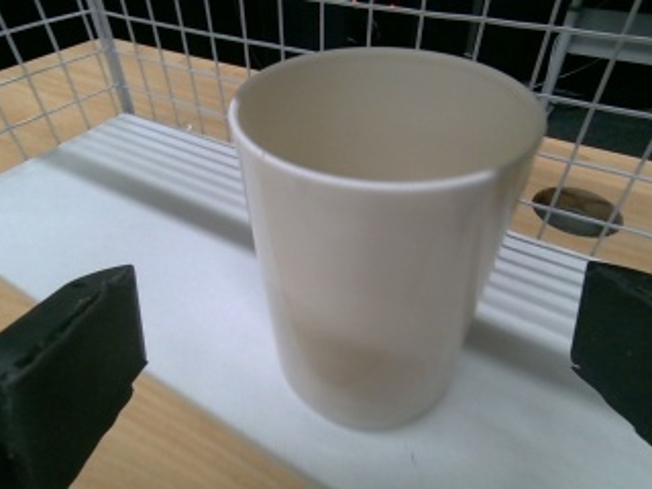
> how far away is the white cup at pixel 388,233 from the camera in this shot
~8.4 cm
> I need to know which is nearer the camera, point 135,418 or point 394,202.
Point 394,202
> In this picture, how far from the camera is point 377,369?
~12.0 cm
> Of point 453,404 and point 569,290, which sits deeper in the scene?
Point 569,290
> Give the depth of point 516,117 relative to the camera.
~10.4 cm
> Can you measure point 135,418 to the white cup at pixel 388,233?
~14.1 cm
